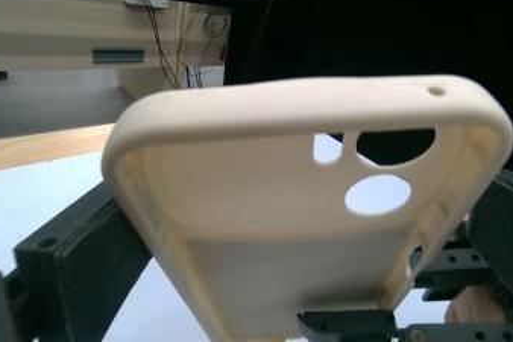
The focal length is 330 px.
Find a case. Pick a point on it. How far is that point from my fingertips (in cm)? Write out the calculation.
Where the fingertips would meet: at (306, 181), depth ≈ 11.4 cm
Case: at (290, 228), depth ≈ 9.7 cm
Ahead = object depth − fingertip depth = 9.7 − 11.4 = -1.7 cm
Right of the fingertips ≈ -0.6 cm
Down from the fingertips ≈ 1.3 cm
Straight-line distance = √(ahead² + right² + down²) = √((-1.7)² + (-0.6)² + 1.3²) = 2.2 cm
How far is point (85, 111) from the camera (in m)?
1.678
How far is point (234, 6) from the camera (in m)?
1.278
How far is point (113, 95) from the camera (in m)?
1.914
